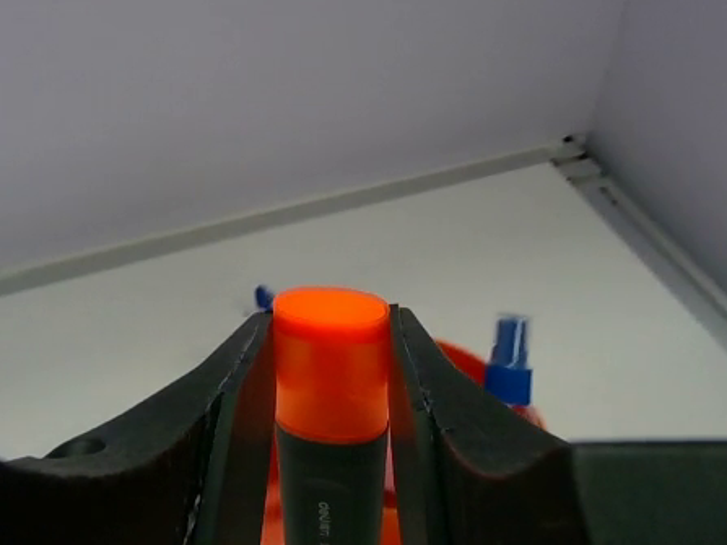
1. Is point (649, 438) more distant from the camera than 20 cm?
yes
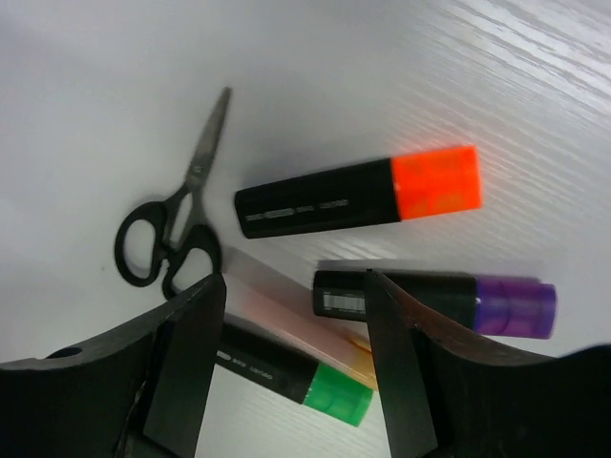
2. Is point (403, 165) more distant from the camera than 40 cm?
no
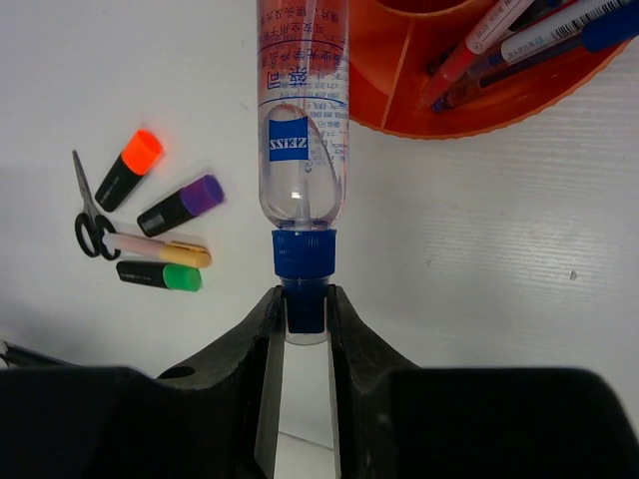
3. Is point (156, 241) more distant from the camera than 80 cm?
no
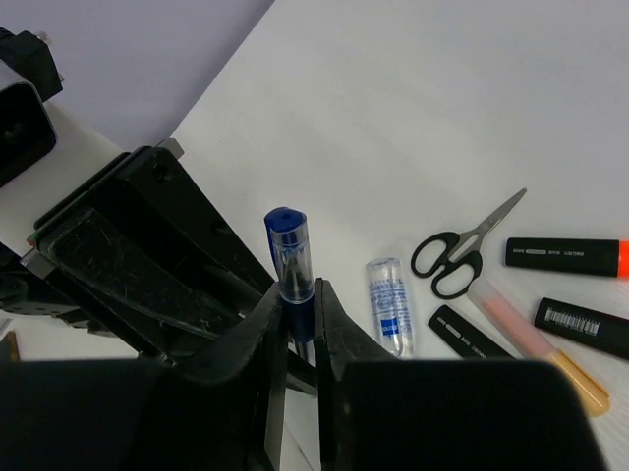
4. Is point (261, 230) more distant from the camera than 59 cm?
no
